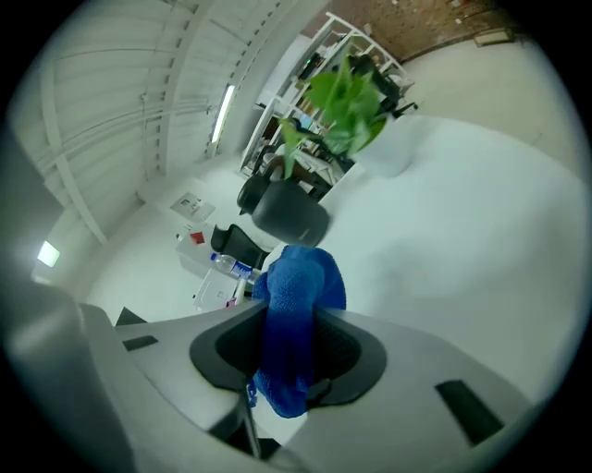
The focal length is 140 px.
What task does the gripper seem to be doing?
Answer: Holding a blue cloth, perhaps to wipe the table
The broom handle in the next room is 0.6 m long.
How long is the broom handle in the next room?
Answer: The broom handle is 0.6 m long.
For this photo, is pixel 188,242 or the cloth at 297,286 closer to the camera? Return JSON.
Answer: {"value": "cloth at 297,286"}
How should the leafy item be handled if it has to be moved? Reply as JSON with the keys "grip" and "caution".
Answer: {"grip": "hold it by the white pot, not the leaves", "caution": "keep it upright and move it slowly so the leaves aren't bent"}
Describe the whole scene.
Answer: A gripper holds a blue cloth near a white tabletop, where a green leafy plant stands in a white pot. Behind it are dark chairs, a plastic bottle and a white shelving unit. The room has a white ceiling with bright lights and a patch of brownish wall, all seen at a tilt through a round, wide-angle view.
